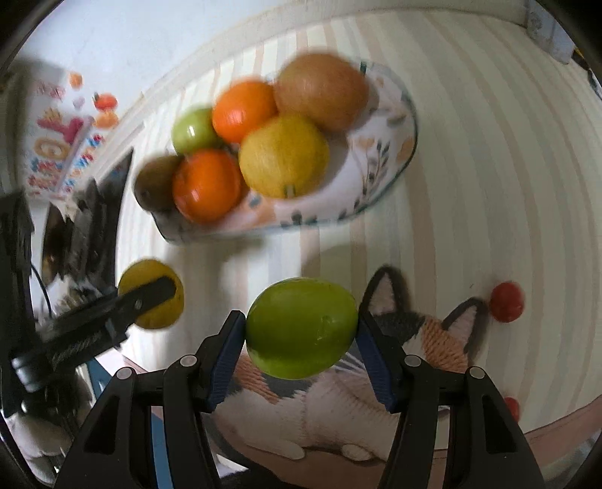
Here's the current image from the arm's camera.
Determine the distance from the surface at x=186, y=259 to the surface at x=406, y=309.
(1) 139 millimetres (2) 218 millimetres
2
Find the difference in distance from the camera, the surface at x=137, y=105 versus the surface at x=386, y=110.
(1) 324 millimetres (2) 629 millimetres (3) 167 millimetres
3
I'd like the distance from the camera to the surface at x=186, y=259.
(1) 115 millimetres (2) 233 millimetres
2
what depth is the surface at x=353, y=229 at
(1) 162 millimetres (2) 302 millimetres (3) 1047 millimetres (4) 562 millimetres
1
